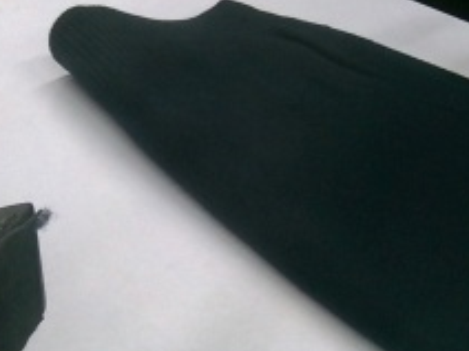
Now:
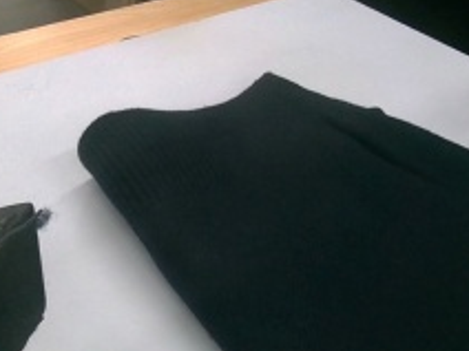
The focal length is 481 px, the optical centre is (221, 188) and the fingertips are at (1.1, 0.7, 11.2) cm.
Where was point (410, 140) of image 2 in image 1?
[357, 48]
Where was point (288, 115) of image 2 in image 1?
[247, 30]
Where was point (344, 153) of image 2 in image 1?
[301, 58]
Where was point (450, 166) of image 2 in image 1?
[392, 64]
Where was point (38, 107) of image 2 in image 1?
[8, 24]
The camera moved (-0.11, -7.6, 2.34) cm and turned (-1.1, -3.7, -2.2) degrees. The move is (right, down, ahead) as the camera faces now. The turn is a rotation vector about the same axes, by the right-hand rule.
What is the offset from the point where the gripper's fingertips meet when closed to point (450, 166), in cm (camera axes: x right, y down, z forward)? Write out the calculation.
In image 1: (392, 64)
Lens distortion: small
Without the rotation = (392, 64) rotated by (1.1, 3.7, 2.2) degrees = (434, 58)
Shift in y = 58 − 166 = -108 px
Pixels from centre = 58 − 188 = -130 px
Depth = (focal length × move down − pixels from centre × move ahead) ÷ shift = (481 × (-7.6) − (-130) × 2.34) ÷ (-108) = (-3655.6 − (-304.2)) ÷ (-108) = -3351.4 ÷ (-108) = 31.0 cm
Right of the camera = (x − centre x) × depth ÷ focal length = (450 − 221) × 31.0 ÷ 481 = 14.8 cm
Down from the camera = (y − centre y) × depth ÷ focal length = (166 − 188) × 31.0 ÷ 481 = -1.4 cm
From the fingertips = (right, down, depth) − fingertips = (14.8, -1.4, 31.0) − (1.1, 0.7, 11.2) = (13.7, -2.1, 19.8) cm
Between the fingers? no
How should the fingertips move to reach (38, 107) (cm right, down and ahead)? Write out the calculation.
In image 1: (8, 24)
Lens distortion: small
Without the rotation = (8, 24) rotated by (1.1, 3.7, 2.2) degrees = (49, 11)
Shift in y = 11 − 107 = -96 px
Pixels from centre = 11 − 188 = -177 px
Depth = (focal length × move down − pixels from centre × move ahead) ÷ shift = (481 × (-7.6) − (-177) × 2.34) ÷ (-96) = (-3655.6 − (-414.18)) ÷ (-96) = -3241.42 ÷ (-96) = 33.8 cm
Right of the camera = (x − centre x) × depth ÷ focal length = (38 − 221) × 33.8 ÷ 481 = -12.9 cm
Down from the camera = (y − centre y) × depth ÷ focal length = (107 − 188) × 33.8 ÷ 481 = -5.7 cm
From the fingertips = (right, down, depth) − fingertips = (-12.9, -5.7, 33.8) − (1.1, 0.7, 11.2) = (-14.0, -6.4, 22.6) cm
Between the fingers? no
